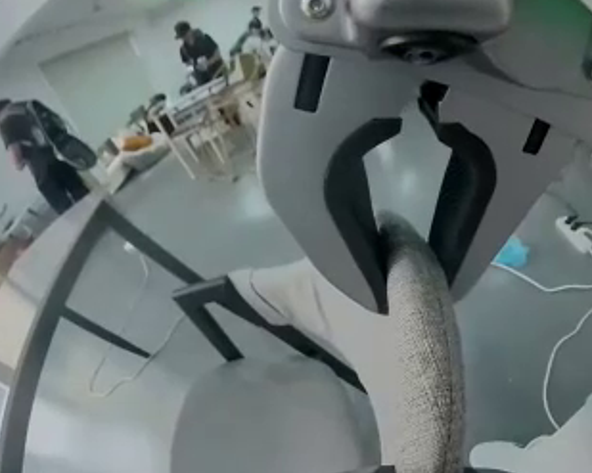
Looking through the camera, the spot at (184, 472) is about 49.5 cm away.
Looking through the camera, the spot at (198, 144) is about 366.7 cm away.
Looking through the camera, the spot at (238, 85) is about 327.2 cm away.
Looking through the camera, the spot at (556, 207) is about 107.4 cm away.
Looking through the camera, the spot at (294, 249) is about 168.7 cm away.
Looking through the camera, the spot at (460, 261) is about 8.9 cm away.
The actual distance between the spot at (433, 399) and the spot at (238, 85) is close to 366.4 cm.
